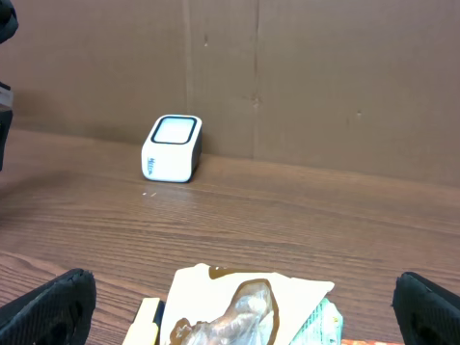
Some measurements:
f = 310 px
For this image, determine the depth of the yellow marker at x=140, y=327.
0.258 metres
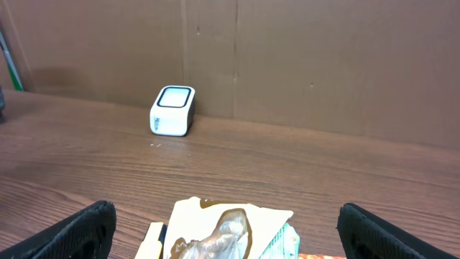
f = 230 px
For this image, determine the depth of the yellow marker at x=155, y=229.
0.279 metres
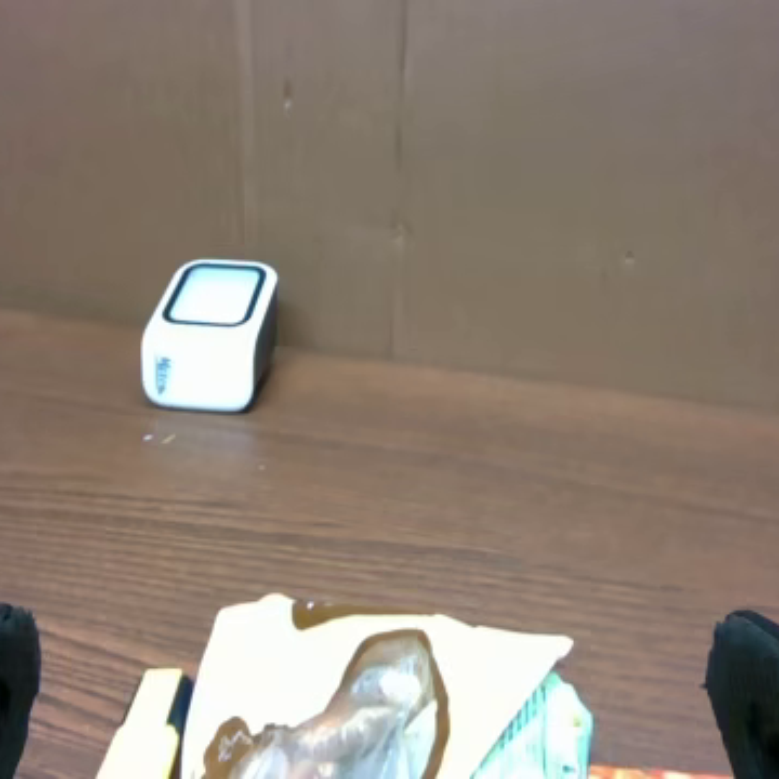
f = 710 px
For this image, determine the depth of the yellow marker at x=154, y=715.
0.269 metres
